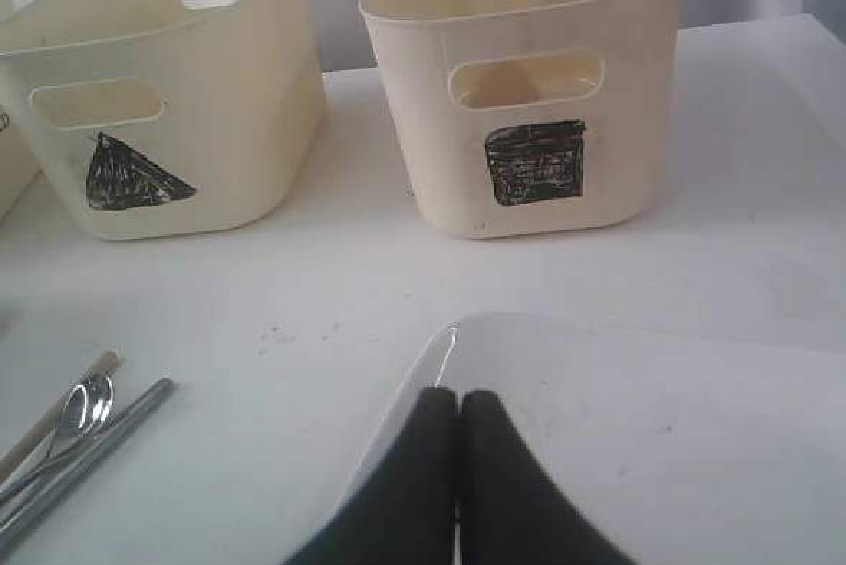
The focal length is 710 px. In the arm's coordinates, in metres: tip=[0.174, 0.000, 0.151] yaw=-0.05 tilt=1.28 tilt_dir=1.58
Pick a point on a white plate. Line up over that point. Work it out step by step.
White plate: pixel (691, 433)
Where the gripper would land: below the image
Gap right in the image ≈ 0.077 m
Gap up in the image ≈ 0.129 m
Image right, in the arm's axes = (cos(yaw), sin(yaw)) = (cos(-0.05), sin(-0.05)) = (0.999, -0.050)
Image up, in the arm's axes = (-sin(yaw), cos(yaw)) = (0.050, 0.999)
Move = gap right * image right + gap up * image up = 0.077 * (0.999, -0.050) + 0.129 * (0.050, 0.999) = (0.083, 0.125) m
Target = tip + move = (0.174, 0.000) + (0.083, 0.125) = (0.257, 0.125) m
Length of the move = sqrt(0.083^2 + 0.125^2) = 0.150 m
Lined up already (within 0.02 m)? 0.150 >= 0.02, so no
